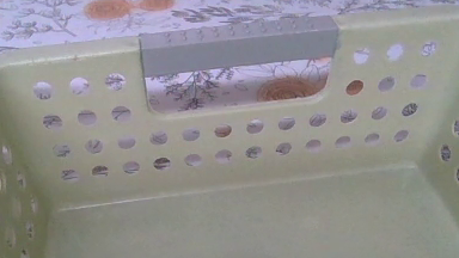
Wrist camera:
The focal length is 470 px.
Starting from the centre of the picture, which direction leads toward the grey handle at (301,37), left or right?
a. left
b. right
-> b.
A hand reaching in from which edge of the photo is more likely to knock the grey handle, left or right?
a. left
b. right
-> b.
